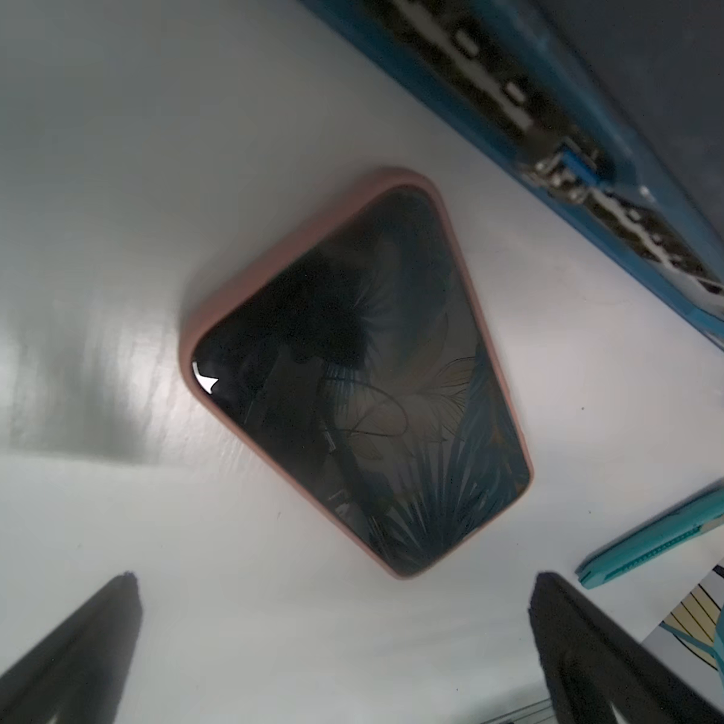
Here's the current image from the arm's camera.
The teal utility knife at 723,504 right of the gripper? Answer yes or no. yes
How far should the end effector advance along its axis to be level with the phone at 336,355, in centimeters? Only counting the approach direction, the phone at 336,355 is forward of the fingertip plane by 3.4 centimeters.
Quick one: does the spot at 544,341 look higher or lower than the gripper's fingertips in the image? In the image, the spot at 544,341 appears higher than the gripper's fingertips.
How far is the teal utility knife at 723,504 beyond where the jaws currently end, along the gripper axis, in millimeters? The forward distance from the fingertips along the gripper's pointing direction to the teal utility knife at 723,504 is 148 millimeters.
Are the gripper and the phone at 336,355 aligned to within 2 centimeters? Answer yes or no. no
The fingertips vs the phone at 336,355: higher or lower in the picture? The fingertips are lower in the picture.
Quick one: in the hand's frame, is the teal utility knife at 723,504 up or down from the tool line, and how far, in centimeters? The gripper's vertical error to the teal utility knife at 723,504, expressed in its own frame, is 12.6 centimeters down.
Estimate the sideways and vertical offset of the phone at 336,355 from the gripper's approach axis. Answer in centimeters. The in-plane displacement from the gripper axis to the phone at 336,355 amounts to 0.1 centimeters right and 4.0 centimeters up.
